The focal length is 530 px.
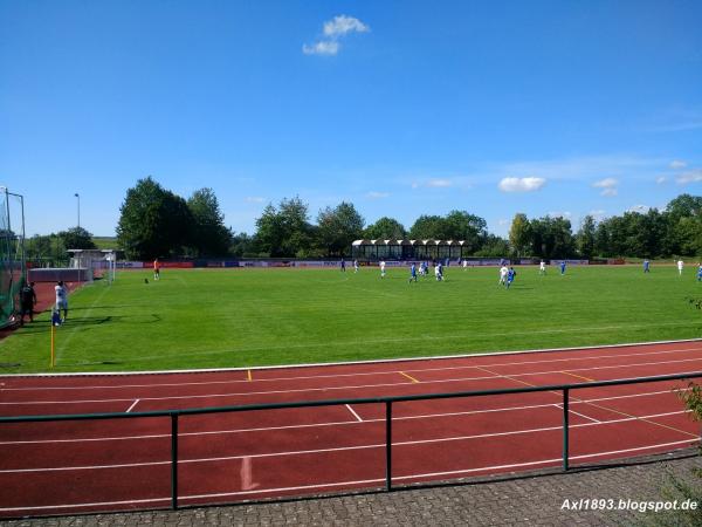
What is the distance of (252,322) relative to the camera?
23.3 meters

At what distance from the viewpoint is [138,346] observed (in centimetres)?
1811

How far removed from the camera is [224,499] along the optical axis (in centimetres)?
712

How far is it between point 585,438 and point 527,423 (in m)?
1.10

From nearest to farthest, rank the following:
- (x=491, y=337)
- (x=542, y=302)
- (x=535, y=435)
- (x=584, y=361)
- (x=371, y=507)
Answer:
(x=371, y=507), (x=535, y=435), (x=584, y=361), (x=491, y=337), (x=542, y=302)

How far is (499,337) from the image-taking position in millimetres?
19469

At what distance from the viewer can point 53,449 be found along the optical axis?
8805 millimetres

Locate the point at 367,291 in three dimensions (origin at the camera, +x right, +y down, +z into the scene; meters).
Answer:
(1.23, 1.99, 38.62)

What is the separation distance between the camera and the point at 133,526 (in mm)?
5613

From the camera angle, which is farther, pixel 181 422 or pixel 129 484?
pixel 181 422

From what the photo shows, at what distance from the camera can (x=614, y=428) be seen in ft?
32.3

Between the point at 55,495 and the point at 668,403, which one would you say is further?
the point at 668,403

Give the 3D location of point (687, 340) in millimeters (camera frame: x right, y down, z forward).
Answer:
(11843, 2698, 18812)

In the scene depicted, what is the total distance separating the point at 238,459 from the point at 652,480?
5828 millimetres

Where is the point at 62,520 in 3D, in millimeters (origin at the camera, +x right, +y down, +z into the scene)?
(-3110, 2769, 5762)

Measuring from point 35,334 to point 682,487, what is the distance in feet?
71.5

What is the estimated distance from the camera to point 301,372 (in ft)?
46.7

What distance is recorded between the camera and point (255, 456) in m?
8.52

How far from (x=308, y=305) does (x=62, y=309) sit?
39.1 ft

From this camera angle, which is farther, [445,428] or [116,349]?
[116,349]

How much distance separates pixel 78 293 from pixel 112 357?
2501 cm

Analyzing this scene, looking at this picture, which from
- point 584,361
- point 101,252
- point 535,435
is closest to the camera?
point 535,435

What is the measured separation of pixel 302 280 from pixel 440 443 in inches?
1665
